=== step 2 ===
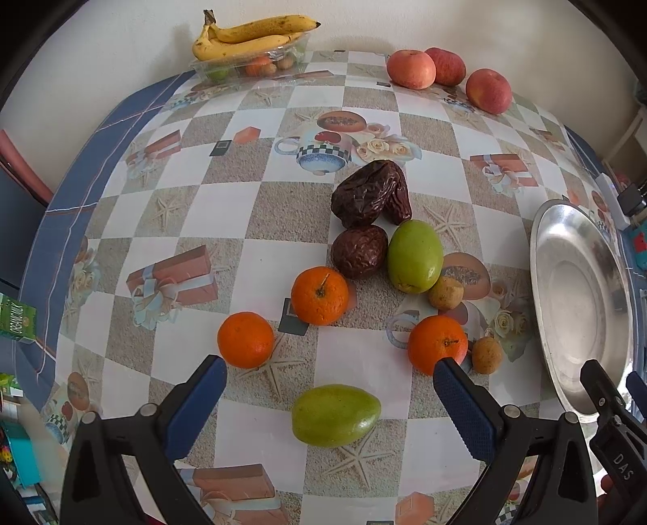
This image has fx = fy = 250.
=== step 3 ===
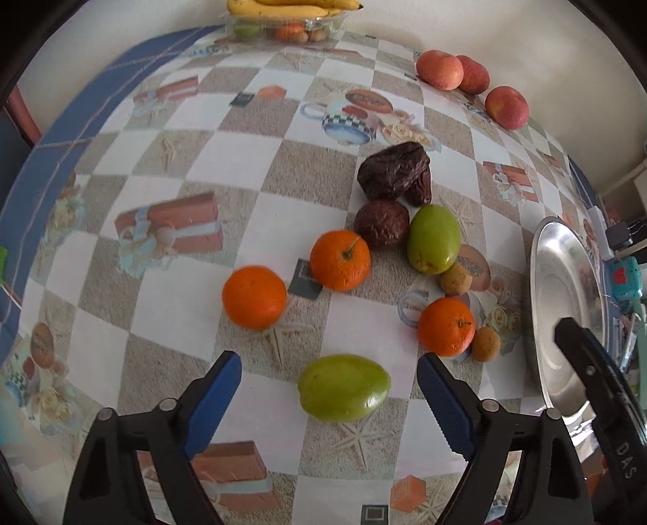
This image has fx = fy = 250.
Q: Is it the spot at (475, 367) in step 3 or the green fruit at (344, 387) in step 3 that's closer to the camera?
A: The green fruit at (344, 387) in step 3
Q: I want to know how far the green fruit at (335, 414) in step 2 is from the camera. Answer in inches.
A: 4.6 in
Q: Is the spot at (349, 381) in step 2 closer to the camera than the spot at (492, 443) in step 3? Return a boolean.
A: False
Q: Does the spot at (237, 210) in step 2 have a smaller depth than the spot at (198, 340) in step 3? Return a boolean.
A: False
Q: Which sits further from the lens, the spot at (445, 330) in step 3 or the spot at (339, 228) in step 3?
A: The spot at (339, 228) in step 3
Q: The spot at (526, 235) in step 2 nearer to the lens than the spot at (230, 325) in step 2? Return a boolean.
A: False
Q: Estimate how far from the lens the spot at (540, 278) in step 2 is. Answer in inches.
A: 6.6 in
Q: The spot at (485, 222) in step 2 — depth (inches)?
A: 7.4 in
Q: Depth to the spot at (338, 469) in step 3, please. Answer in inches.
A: 4.9 in
